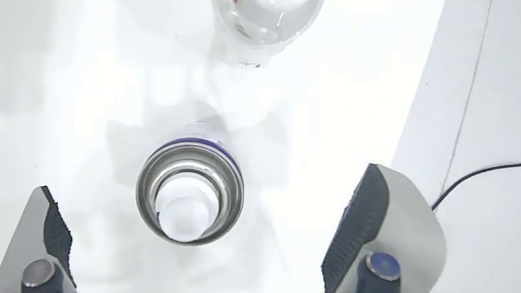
the white cap at (185, 199) depth from viewpoint:
11.0 cm
the white cap at (185, 199) width:
2.3 cm
